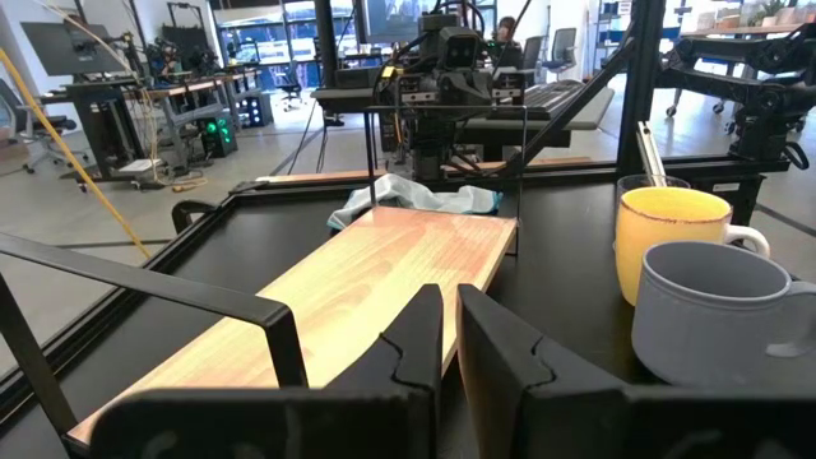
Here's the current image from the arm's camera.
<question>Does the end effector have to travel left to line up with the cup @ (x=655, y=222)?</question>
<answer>no</answer>
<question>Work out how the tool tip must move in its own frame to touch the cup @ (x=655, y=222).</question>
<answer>right: 19.6 centimeters, down: 5.4 centimeters, forward: 23.4 centimeters</answer>
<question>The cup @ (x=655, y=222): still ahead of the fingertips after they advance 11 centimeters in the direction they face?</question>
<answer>yes</answer>
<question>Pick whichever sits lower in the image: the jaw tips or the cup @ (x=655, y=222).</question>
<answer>the jaw tips</answer>
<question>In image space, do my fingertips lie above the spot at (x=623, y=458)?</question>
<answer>yes</answer>
